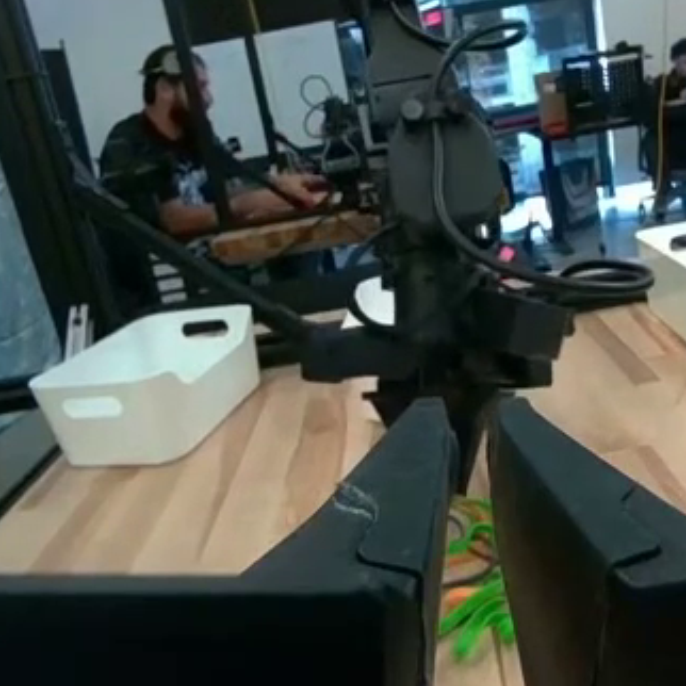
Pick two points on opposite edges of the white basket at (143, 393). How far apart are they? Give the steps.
True size ≈ 19.3 cm
Opposite edges: (59, 440), (252, 339)
Size in the image = sqrt((252 - 59)^2 + (440 - 339)^2) = 218 px
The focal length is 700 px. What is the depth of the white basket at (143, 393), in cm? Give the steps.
Distance = focal length * true size / size in the image = 700 * 19.3 / 218 = 62.0 cm
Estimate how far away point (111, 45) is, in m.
3.443
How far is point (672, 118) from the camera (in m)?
3.459
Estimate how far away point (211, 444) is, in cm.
61.2
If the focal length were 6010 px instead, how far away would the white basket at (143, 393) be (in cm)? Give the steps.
Distance = focal length * true size / size in the image = 6010 * 19.3 / 218 = 532.1 cm
